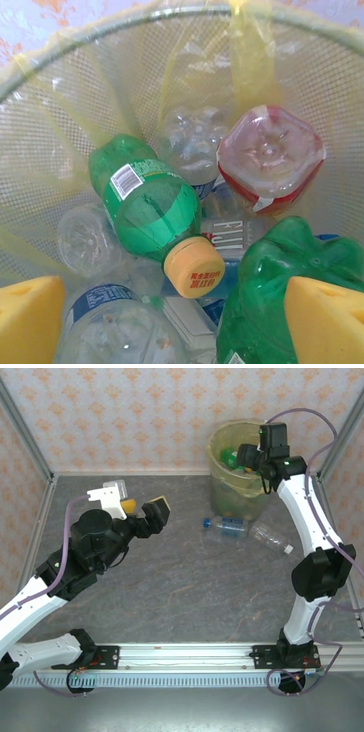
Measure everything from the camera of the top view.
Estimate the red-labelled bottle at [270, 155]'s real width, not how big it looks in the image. Approximately 2.4 inches.
